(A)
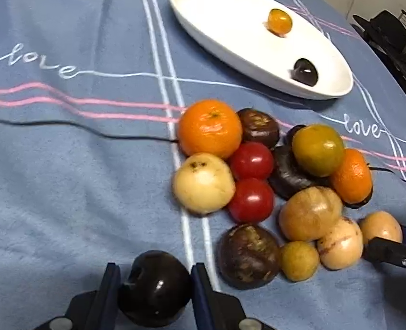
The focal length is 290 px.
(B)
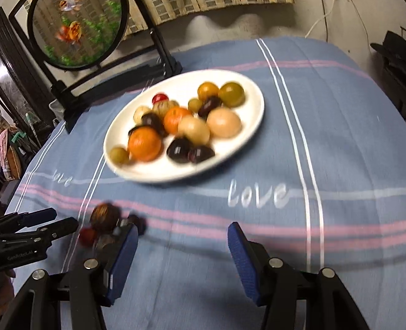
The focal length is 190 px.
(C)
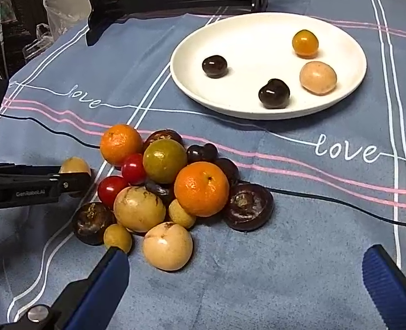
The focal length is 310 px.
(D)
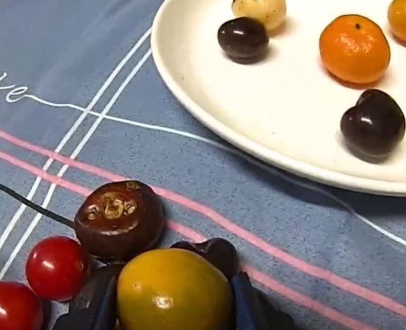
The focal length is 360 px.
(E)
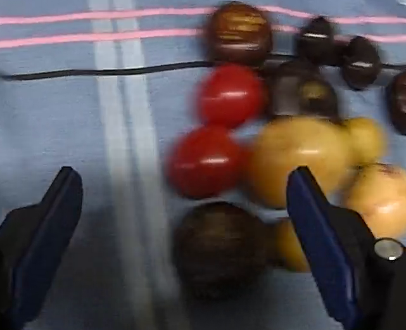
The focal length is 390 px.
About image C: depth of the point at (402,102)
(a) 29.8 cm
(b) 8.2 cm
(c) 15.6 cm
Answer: a
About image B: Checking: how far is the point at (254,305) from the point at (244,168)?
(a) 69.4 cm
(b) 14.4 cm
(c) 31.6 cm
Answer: b
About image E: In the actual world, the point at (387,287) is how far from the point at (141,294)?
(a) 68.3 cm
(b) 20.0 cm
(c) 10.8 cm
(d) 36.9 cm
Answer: c
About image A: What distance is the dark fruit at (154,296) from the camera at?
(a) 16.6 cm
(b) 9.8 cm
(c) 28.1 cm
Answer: b
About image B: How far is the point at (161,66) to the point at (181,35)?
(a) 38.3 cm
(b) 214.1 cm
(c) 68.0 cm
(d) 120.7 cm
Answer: c
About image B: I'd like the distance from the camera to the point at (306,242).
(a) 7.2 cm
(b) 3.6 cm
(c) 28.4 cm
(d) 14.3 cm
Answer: d
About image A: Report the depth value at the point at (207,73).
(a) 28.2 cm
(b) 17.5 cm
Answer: a
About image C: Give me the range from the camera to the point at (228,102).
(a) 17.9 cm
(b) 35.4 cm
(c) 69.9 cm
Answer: b
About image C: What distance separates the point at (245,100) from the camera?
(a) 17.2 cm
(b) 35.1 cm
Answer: b
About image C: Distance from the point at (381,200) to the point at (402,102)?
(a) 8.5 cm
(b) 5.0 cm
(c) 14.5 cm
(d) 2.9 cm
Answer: c
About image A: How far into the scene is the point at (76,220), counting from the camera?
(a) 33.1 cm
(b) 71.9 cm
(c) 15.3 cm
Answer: c
